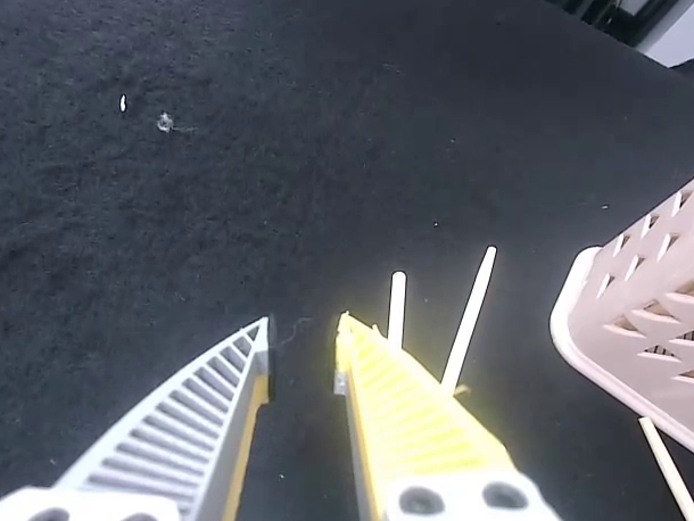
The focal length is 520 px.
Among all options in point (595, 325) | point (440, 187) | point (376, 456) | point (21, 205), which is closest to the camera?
point (376, 456)

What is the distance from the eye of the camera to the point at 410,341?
0.691 feet

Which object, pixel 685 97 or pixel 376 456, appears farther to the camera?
pixel 685 97

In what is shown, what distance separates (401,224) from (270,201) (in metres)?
0.061

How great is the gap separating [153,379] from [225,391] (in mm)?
88

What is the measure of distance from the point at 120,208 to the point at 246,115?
76 millimetres

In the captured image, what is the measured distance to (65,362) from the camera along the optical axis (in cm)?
16.9

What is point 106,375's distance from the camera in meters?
0.170

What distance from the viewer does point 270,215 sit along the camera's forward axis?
219mm

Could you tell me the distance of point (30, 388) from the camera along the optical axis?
6.38 inches

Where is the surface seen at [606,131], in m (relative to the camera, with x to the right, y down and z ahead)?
(0.155, -0.077, 0.315)

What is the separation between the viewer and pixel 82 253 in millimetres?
187

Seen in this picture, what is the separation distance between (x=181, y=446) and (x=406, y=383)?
4.9 cm

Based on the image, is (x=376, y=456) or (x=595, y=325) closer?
(x=376, y=456)

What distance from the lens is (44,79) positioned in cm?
21.7

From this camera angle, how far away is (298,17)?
0.938 feet

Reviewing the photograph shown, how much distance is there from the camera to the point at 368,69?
0.283 metres

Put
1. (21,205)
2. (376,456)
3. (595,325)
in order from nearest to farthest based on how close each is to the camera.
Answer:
(376,456) < (21,205) < (595,325)

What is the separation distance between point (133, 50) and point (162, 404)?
0.669 ft

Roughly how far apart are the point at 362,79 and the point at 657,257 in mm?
165

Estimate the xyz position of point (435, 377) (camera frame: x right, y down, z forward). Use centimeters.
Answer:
(3.5, 4.6, 20.6)

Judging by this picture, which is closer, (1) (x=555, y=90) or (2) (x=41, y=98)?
(2) (x=41, y=98)

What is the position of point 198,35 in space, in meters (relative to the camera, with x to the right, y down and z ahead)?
(-0.074, -0.113, 0.257)
